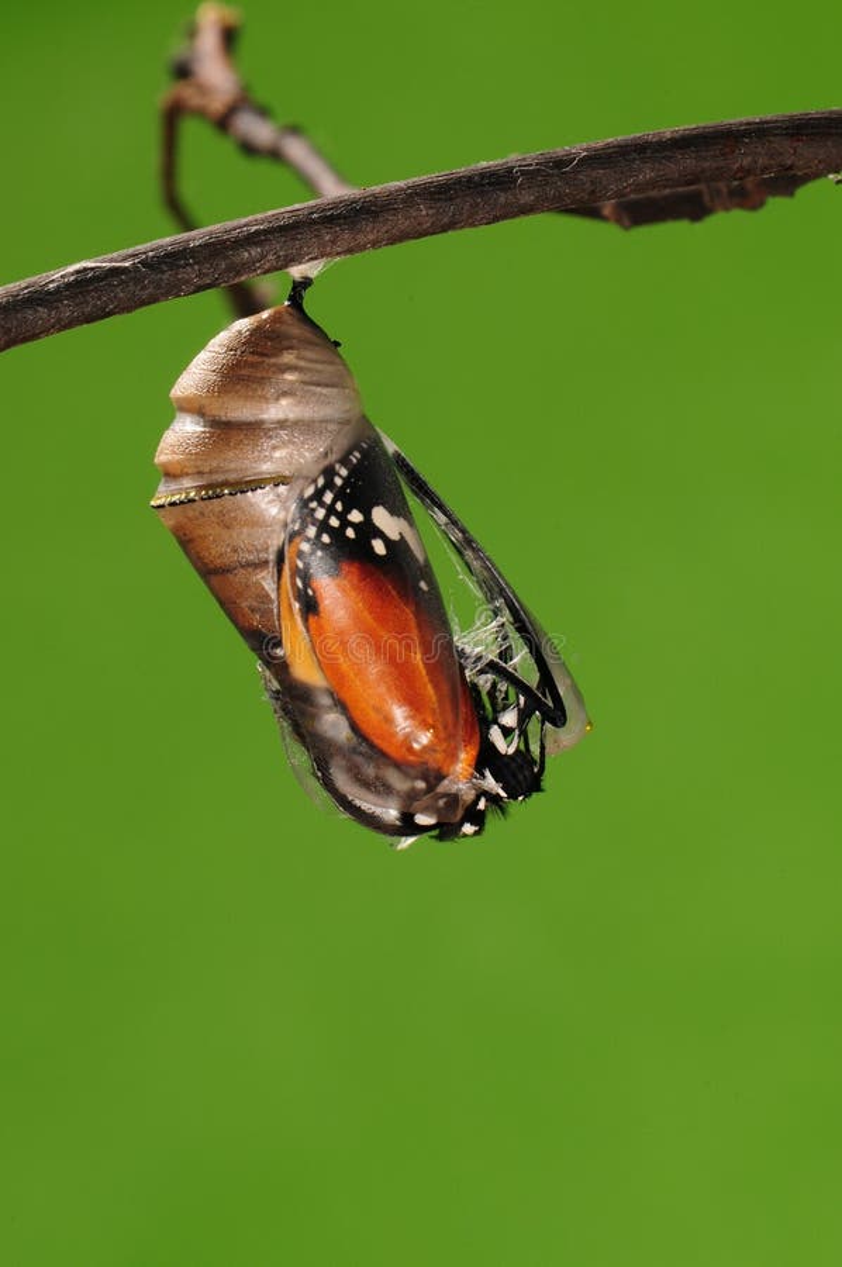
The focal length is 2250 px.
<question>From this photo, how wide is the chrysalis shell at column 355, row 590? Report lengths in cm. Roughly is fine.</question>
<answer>1 cm</answer>
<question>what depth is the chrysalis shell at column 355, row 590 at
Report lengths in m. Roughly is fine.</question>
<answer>0.09 m</answer>
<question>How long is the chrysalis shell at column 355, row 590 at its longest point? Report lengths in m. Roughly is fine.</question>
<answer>0.02 m</answer>
